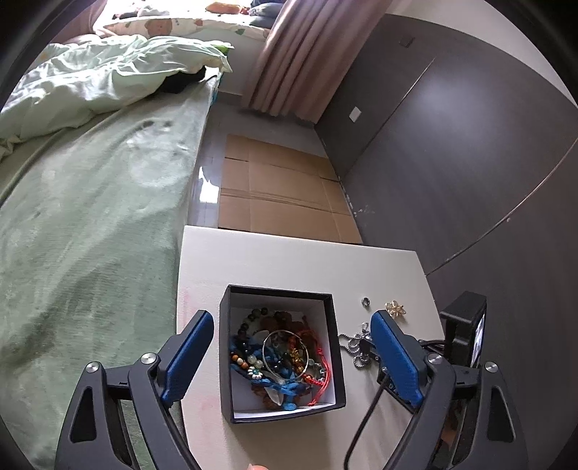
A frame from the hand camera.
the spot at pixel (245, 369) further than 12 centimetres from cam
Yes.
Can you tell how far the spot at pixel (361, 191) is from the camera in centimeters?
111.0 centimetres, roughly.
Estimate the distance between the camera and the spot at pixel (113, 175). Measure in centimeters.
It's about 24.5 centimetres away.
